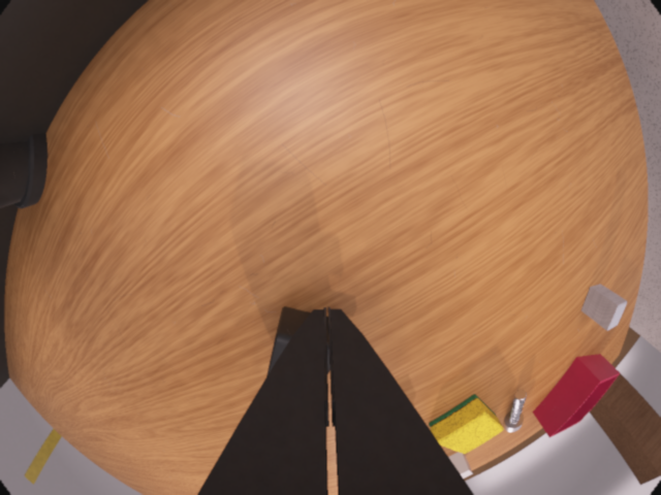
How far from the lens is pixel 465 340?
179 millimetres

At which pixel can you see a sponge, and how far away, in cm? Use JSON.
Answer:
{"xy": [466, 425], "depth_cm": 18.5}

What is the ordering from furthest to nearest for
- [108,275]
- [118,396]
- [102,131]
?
[118,396] > [108,275] > [102,131]

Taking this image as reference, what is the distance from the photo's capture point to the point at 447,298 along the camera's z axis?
16.4 centimetres

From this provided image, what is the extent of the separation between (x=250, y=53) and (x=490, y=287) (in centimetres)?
22.6

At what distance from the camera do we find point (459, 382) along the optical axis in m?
0.198

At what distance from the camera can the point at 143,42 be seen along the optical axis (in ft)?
0.312

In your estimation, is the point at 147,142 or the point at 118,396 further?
the point at 118,396

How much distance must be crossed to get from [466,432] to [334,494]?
320 millimetres

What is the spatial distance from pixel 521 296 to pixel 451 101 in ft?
0.540

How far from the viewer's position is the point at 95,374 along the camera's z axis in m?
0.193

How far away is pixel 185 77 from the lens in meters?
0.109

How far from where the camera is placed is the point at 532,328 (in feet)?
0.602

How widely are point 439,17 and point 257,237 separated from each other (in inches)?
7.29

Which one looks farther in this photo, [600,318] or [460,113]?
[600,318]

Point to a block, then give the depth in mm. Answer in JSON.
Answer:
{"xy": [601, 306], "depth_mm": 153}

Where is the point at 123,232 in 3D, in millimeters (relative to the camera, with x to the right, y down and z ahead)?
(-150, -11, 138)

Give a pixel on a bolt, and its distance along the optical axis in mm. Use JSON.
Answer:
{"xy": [514, 420], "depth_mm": 215}

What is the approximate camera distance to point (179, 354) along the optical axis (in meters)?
0.174

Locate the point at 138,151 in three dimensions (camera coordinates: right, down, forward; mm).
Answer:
(-125, -63, 122)

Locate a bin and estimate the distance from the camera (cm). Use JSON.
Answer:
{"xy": [568, 390], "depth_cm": 20.7}
